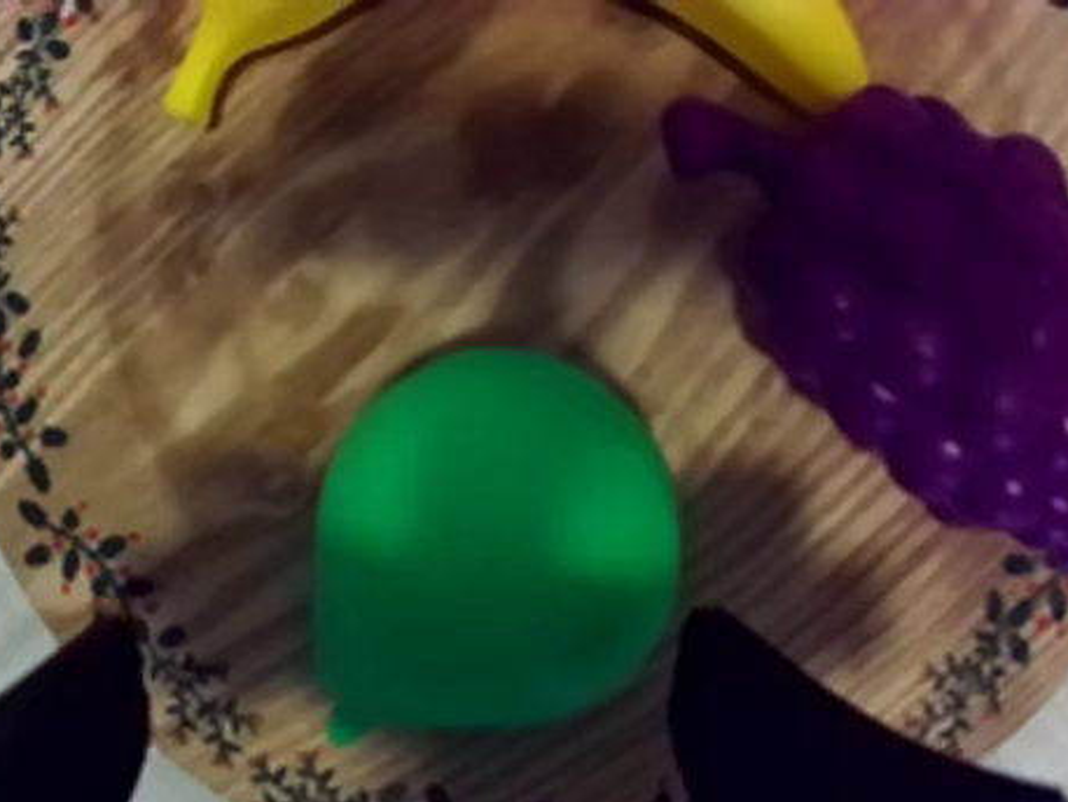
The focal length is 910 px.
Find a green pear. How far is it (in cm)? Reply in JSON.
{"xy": [494, 538], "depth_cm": 13.4}
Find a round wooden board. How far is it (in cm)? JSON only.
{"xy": [8, 305], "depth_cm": 19.4}
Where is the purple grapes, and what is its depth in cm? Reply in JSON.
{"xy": [966, 328], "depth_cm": 12.6}
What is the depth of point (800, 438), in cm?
17.8
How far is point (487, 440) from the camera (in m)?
0.135
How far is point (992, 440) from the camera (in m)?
0.129
